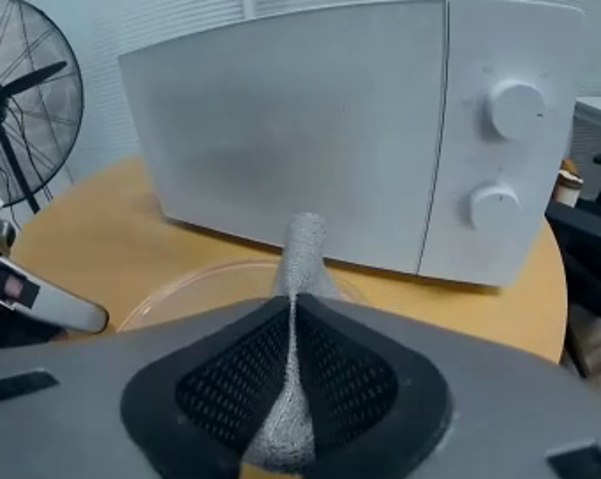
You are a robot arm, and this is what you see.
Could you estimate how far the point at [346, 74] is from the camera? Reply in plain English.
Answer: It's about 167 millimetres away.
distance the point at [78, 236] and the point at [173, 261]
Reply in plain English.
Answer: Around 230 millimetres, point to point.
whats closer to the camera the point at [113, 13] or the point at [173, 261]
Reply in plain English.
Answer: It looks like the point at [173, 261] is nearer.
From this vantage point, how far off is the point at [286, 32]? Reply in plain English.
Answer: It's roughly 160 millimetres from the lens.
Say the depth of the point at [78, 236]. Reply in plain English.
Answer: Around 394 millimetres.
